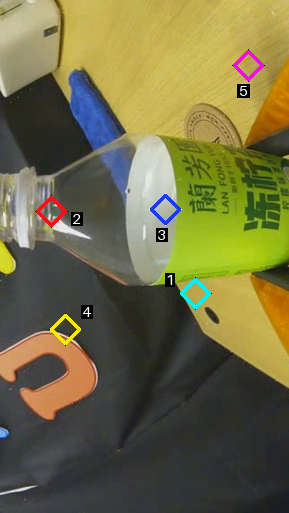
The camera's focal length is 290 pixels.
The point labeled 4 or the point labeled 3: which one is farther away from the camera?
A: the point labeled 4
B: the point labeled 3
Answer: A
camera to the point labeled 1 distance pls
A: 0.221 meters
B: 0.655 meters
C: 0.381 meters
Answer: B
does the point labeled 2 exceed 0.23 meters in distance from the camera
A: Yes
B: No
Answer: B
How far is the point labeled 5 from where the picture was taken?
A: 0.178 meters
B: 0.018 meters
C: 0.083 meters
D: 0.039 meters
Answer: A
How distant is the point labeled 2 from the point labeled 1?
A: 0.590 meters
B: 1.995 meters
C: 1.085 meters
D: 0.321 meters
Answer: A
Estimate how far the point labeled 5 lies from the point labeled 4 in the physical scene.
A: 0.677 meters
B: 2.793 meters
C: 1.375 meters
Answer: A
